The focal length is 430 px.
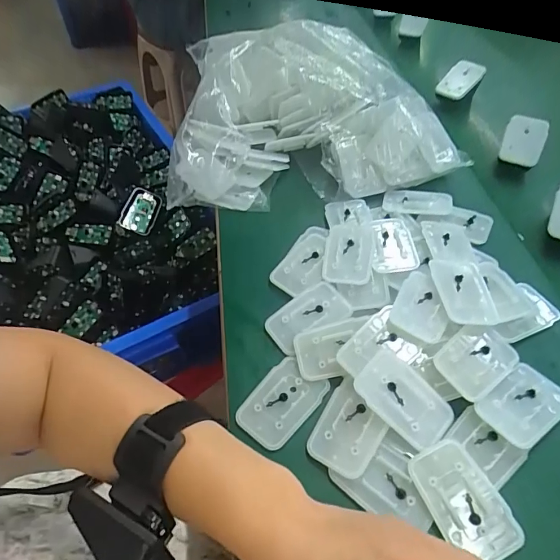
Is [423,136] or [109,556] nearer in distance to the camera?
[109,556]

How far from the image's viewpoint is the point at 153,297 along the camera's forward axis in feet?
1.911

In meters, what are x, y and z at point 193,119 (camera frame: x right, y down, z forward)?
(-0.099, -0.184, 0.489)

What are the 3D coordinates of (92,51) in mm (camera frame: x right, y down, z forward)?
(-766, -934, 1739)

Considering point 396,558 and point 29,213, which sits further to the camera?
point 29,213

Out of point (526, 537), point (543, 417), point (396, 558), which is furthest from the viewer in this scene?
point (543, 417)

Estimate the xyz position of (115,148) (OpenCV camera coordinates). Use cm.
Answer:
(-25.8, -20.7, 66.8)

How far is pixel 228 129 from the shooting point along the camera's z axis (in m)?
0.477

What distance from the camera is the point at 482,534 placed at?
259 millimetres

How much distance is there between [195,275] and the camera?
1.863ft

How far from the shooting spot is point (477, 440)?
29.1cm

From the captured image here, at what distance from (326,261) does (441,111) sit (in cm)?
33.6

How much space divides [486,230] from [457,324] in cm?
13.1

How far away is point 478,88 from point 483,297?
13.64 inches

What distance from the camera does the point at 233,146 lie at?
18.51 inches

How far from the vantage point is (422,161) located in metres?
0.446

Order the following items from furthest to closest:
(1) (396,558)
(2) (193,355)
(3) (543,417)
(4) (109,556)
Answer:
(2) (193,355) → (3) (543,417) → (4) (109,556) → (1) (396,558)

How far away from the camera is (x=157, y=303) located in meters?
0.584

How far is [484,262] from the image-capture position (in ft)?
1.232

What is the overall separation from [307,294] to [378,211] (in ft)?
0.416

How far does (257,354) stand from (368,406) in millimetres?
99

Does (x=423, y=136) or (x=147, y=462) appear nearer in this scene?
(x=147, y=462)

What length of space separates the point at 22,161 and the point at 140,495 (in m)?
0.616
